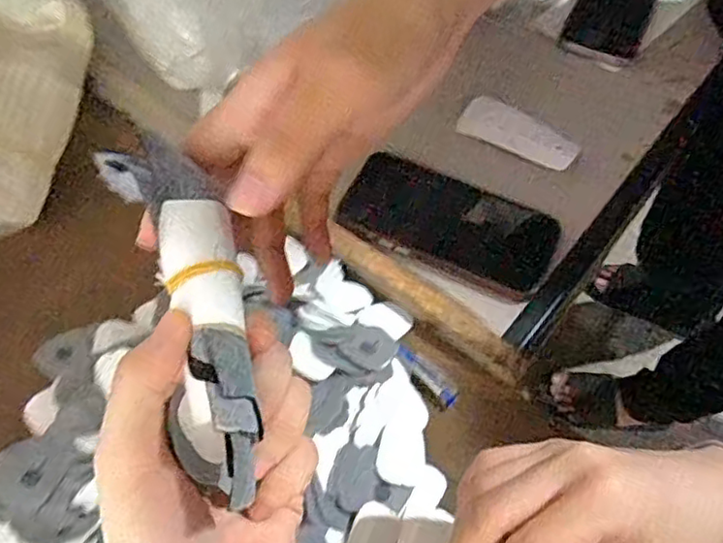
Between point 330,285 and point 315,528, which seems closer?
point 315,528

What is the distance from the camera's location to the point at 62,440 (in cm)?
38.4

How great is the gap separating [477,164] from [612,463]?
31.5 centimetres

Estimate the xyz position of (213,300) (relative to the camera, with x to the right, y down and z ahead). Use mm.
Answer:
(-52, 10, 223)

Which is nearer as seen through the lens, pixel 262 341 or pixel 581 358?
pixel 262 341

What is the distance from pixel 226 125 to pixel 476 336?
0.246 m

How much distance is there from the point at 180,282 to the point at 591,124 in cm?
45.2

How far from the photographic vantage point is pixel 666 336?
1.270m

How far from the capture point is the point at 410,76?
0.777ft

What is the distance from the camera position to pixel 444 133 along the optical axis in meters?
0.543

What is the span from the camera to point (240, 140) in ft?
0.849

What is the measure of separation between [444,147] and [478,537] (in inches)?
13.66

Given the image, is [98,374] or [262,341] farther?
[98,374]

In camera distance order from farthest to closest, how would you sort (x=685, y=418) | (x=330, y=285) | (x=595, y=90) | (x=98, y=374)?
(x=685, y=418), (x=595, y=90), (x=330, y=285), (x=98, y=374)

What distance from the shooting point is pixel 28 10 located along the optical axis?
48.5cm

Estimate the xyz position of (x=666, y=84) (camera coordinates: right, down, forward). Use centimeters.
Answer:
(28.3, -17.4, 58.5)

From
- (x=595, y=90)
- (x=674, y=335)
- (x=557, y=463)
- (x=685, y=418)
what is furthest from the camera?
(x=674, y=335)

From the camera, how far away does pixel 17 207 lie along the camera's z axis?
472 millimetres

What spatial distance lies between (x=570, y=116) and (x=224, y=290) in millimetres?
442

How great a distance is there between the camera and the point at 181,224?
0.775ft

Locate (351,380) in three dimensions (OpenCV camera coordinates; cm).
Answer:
(-0.7, 7.0, 40.2)

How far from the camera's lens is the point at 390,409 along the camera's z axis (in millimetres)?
408

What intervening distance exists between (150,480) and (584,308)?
48.23 inches
